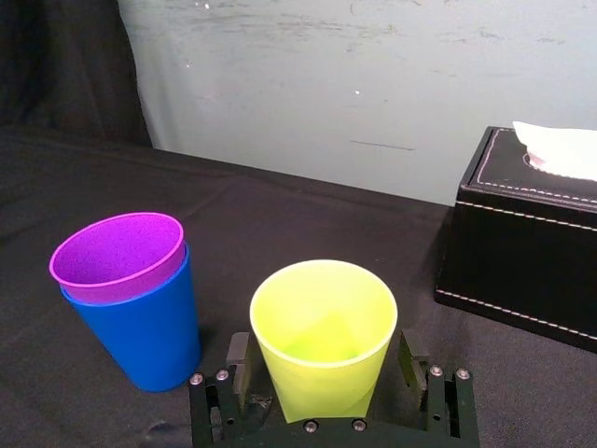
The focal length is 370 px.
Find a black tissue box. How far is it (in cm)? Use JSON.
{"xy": [519, 265], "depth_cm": 22.5}
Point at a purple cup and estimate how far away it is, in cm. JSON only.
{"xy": [123, 256], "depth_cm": 21.6}
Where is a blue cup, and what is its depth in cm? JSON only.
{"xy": [147, 331], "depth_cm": 18.3}
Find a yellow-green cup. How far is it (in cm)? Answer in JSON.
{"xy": [324, 315], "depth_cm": 19.6}
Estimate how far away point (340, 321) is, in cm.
19.6
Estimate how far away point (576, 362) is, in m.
0.223
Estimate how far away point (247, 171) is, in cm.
48.0
